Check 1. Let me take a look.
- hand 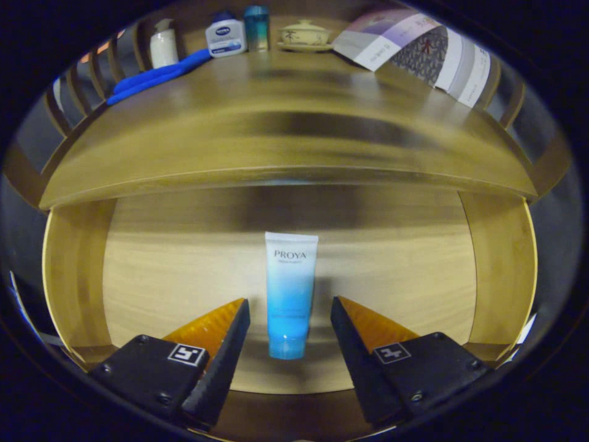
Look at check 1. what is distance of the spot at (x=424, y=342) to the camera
5.8 centimeters

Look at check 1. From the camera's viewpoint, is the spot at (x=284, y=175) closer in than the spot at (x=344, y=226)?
Yes

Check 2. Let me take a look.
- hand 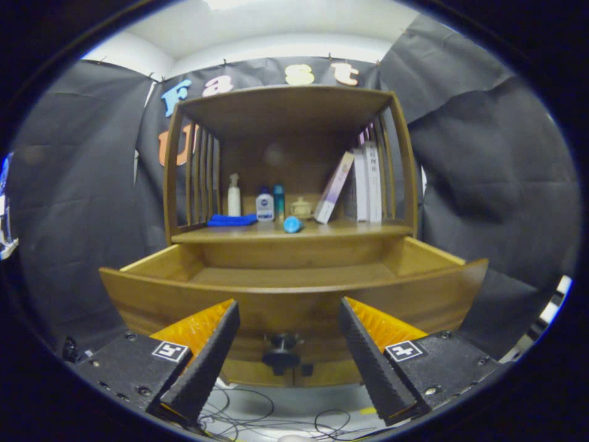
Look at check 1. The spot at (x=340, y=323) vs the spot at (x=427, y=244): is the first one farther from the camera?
No

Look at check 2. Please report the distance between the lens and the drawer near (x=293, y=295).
16.1 centimeters

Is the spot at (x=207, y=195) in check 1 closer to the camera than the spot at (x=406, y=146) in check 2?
Yes

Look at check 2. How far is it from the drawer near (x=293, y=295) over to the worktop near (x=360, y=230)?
28.4 centimeters

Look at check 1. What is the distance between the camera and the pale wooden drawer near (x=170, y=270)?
16.0 centimeters

